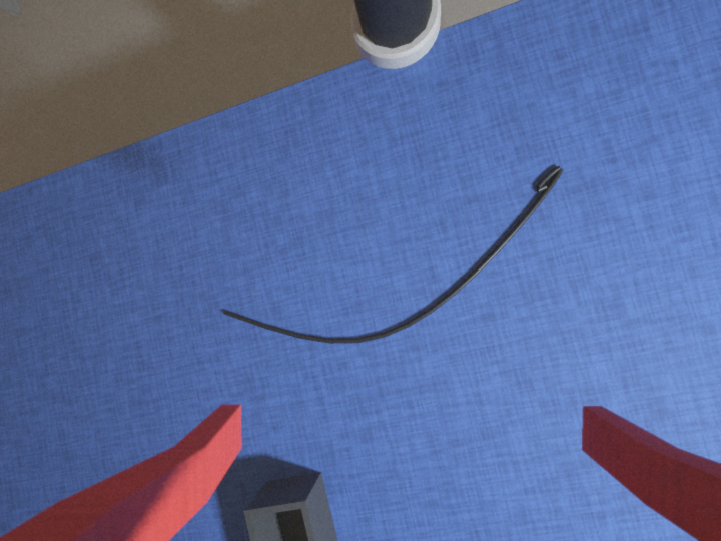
depth to the point at (485, 158):
0.35 m
the point at (457, 170) z-depth:
0.35 m
the point at (595, 393) to the point at (594, 319) straight line:
0.07 m
the point at (595, 393) depth estimate:
0.33 m
Distance (the point at (233, 113), the point at (457, 170)):
0.26 m
camera depth of the point at (621, 163):
0.33 m
less depth (the point at (233, 113) vs the point at (594, 319)):
the point at (594, 319)
